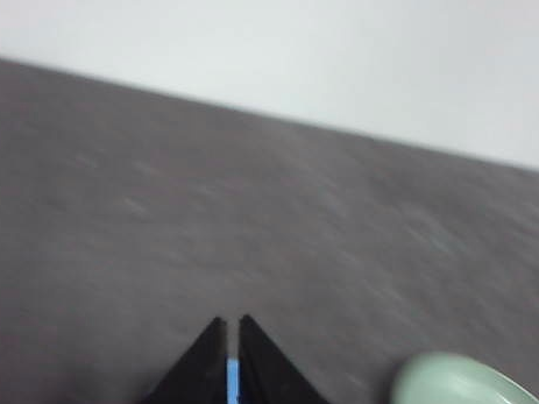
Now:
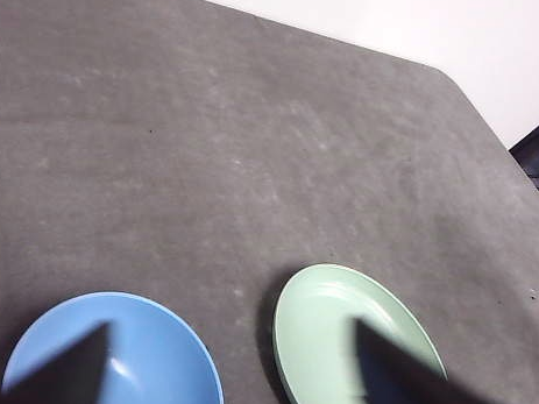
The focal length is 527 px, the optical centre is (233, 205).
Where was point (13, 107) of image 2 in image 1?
[157, 213]
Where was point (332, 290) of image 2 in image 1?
[461, 389]
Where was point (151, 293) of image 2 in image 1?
hidden
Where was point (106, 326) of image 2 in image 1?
[229, 395]
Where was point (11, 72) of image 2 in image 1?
[157, 186]
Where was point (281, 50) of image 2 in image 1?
[395, 163]
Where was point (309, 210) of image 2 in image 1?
[431, 308]
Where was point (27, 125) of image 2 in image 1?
[168, 227]
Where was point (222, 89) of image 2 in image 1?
[338, 197]
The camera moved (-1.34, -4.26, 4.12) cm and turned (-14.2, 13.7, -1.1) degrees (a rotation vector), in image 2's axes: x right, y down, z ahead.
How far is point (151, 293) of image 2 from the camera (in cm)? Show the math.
Match in image 1: hidden, so can't triangulate
Estimated depth ~ 43.2 cm
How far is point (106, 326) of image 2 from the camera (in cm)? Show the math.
Match in image 1: (229, 395)
Lens distortion: small
Without the rotation = (229, 395) rotated by (14.2, -13.7, 1.1) degrees = (101, 259)
Disparity in y = 259 - 326 = -67 px
Pixels from centre = 259 - 205 = 54 px
Depth = (focal length * move down - pixels from centre * move ahead) / disparity = (527 * (-4.26) - 54 * 4.12) / (-67) = (-2245.02 - 222.48) / (-67) = -2467.5 / (-67) = 36.8 cm
